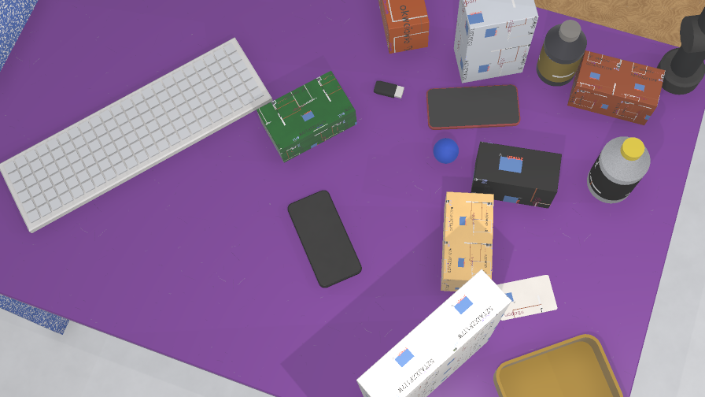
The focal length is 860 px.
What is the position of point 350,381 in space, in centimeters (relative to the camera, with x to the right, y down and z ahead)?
(-0.3, 26.7, 125.3)

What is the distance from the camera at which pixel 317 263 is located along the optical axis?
51.31 inches

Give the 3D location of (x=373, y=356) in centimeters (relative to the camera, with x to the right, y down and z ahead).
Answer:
(3.1, 23.2, 126.3)

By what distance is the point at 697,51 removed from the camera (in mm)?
1244

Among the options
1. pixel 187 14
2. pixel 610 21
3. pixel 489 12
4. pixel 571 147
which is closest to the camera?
pixel 489 12

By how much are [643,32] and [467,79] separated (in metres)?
0.566

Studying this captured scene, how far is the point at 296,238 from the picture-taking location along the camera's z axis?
132.6 cm

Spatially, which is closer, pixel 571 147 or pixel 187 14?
pixel 571 147

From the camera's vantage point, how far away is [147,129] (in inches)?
54.43

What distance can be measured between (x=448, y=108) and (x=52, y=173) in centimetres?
63.8

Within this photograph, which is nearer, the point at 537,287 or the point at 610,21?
the point at 537,287

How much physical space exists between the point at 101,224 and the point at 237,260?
0.225 m

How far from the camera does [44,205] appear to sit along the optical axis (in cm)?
134.7

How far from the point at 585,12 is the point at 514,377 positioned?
854 mm

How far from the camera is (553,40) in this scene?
1.294 m

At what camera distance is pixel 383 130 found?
1375 mm

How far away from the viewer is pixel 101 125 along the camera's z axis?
1.386m

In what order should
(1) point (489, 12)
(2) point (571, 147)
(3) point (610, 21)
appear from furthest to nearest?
(3) point (610, 21)
(2) point (571, 147)
(1) point (489, 12)

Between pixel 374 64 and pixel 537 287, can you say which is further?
pixel 374 64

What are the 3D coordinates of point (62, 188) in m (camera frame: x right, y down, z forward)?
(-0.457, -0.016, 1.355)

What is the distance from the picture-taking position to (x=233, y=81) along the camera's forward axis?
1.398 m

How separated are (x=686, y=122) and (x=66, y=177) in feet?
3.221

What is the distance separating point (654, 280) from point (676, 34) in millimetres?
657
